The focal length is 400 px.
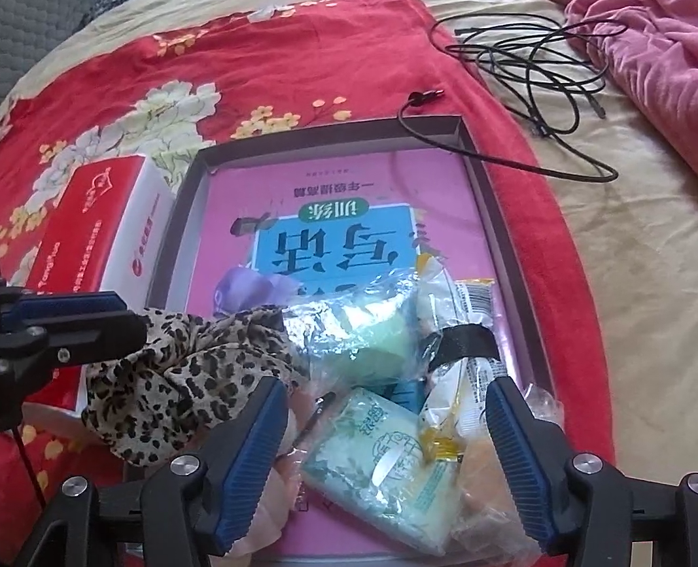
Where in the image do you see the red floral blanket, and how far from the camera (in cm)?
(281, 48), 48.2 cm

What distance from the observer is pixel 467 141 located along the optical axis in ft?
0.940

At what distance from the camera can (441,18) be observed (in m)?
0.508

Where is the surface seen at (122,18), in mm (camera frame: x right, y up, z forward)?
(-653, 720, 809)

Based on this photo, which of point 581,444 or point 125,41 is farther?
point 125,41

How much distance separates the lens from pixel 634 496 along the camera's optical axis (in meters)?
0.062

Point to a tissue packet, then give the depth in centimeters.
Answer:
(383, 460), 17.0 centimeters

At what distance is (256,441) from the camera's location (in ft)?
0.308

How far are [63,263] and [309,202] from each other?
18.4cm

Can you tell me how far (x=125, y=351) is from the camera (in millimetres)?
140

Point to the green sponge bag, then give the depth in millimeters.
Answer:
[363,333], 185 millimeters

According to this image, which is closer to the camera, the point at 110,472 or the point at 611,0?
the point at 110,472

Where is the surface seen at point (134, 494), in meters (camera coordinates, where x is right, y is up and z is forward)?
(-0.050, -0.047, 0.073)

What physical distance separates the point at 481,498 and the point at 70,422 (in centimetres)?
20.3

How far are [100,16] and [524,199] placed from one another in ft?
4.645

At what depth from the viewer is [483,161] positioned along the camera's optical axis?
10.47 inches

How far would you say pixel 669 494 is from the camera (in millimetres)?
59

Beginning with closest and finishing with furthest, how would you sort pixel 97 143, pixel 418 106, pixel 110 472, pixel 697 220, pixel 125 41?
pixel 110 472, pixel 697 220, pixel 418 106, pixel 97 143, pixel 125 41

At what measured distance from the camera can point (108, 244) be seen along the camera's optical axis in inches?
8.14

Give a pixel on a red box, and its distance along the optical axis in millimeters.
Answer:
[91, 225], 212 millimeters

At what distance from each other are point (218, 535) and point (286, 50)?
551mm
